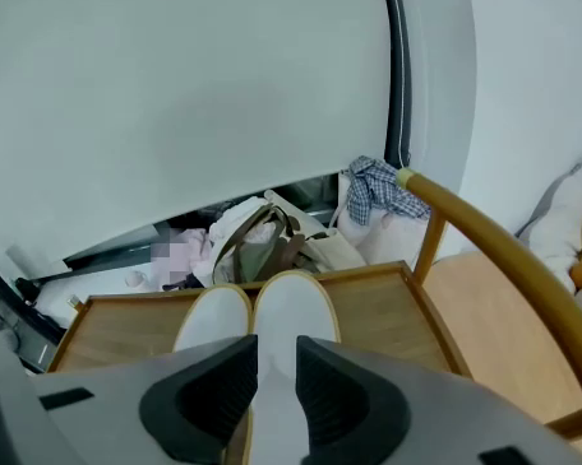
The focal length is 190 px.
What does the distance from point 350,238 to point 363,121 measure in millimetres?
378

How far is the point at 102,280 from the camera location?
792 millimetres

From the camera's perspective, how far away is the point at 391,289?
24.3 cm

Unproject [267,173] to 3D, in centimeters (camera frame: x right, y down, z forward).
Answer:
(-7.5, -19.2, 61.5)

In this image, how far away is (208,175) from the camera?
578 mm

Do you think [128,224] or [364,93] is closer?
[364,93]

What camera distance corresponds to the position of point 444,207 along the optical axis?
169 millimetres

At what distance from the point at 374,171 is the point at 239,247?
1.405 feet

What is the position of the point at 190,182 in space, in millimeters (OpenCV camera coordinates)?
(-325, -168, 579)

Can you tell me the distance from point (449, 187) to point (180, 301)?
0.629m

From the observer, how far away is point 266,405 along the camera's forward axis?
144mm

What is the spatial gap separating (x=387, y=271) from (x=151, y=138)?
2.237 ft

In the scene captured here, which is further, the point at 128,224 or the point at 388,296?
the point at 128,224

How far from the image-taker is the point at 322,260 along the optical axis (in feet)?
1.555

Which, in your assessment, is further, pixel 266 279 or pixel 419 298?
pixel 266 279

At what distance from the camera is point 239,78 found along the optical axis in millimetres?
428

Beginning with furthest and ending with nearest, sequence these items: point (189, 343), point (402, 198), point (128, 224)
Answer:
1. point (128, 224)
2. point (402, 198)
3. point (189, 343)

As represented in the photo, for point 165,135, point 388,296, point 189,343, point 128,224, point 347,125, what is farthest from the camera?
point 128,224

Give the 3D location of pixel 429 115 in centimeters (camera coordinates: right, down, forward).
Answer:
(36.1, -30.9, 40.9)

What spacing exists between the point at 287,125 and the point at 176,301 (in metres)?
0.529

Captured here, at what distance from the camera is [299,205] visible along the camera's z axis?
0.885 m

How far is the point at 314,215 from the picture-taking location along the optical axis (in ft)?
2.715

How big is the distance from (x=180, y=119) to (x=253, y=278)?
500 mm
